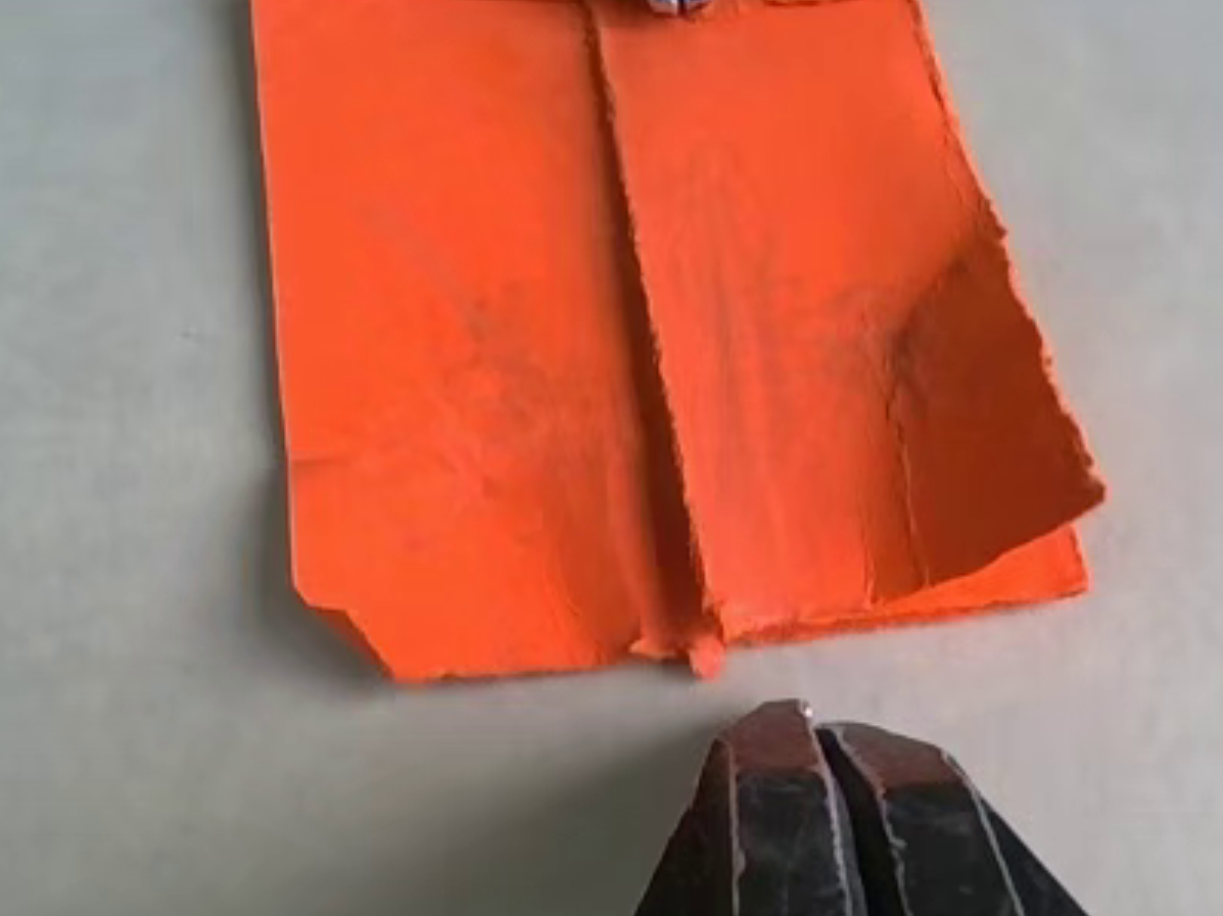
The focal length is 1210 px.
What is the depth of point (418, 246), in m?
0.121
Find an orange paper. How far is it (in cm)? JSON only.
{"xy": [660, 347], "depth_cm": 11.9}
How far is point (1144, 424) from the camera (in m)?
0.123
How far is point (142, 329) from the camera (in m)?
0.115
